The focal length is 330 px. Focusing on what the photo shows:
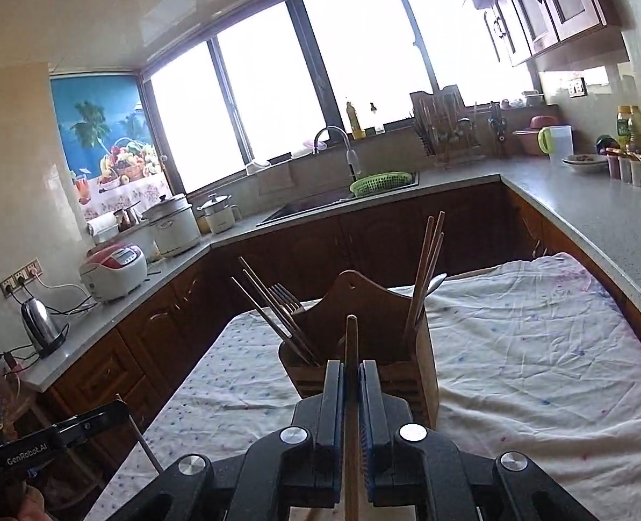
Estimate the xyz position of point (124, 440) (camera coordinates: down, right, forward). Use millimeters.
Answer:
(618, -720, 901)

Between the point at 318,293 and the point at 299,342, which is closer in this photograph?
the point at 299,342

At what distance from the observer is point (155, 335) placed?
1195mm

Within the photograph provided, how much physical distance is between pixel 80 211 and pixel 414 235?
1737 millimetres

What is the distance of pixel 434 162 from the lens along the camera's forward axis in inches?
60.26

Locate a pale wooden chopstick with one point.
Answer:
[352, 432]

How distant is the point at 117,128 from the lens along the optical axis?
1.840m

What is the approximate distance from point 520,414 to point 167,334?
1.305 metres

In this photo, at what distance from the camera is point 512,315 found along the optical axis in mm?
439

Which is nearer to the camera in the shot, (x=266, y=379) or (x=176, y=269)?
(x=266, y=379)

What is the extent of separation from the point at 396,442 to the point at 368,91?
1.982 meters

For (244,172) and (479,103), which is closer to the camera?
(479,103)

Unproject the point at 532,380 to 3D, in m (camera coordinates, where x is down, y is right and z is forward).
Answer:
(0.141, 0.250, 0.316)

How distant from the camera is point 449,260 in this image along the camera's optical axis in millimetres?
1319

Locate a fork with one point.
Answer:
[287,300]

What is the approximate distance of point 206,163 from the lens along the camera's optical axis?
7.311 ft

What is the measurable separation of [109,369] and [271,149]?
5.294 feet

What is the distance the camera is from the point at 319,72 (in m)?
1.771

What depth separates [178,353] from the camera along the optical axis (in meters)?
1.281
